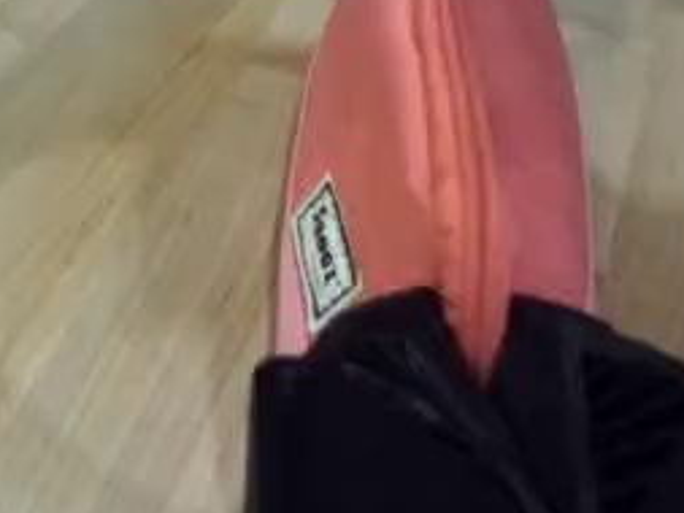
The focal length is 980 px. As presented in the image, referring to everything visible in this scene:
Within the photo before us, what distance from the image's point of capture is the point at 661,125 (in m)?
0.370

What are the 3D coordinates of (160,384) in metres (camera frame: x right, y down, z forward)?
(-0.049, 0.034, 0.260)

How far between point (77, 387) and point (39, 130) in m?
0.099

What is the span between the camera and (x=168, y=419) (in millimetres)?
253

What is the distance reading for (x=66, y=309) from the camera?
26.9 cm

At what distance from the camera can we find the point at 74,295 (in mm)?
272

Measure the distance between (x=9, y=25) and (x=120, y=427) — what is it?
169 mm

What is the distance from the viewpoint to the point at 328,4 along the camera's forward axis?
38.3 cm

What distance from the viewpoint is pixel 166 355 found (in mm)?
266

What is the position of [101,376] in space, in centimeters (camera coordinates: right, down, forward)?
(-6.4, 3.2, 25.7)

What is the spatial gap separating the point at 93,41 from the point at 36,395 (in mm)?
148

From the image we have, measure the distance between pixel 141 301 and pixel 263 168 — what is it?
0.067 meters

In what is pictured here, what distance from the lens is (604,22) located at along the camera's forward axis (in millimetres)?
407

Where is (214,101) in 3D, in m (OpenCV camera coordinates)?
(-0.044, -0.054, 0.336)

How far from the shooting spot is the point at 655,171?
353 millimetres

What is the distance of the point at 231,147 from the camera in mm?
322
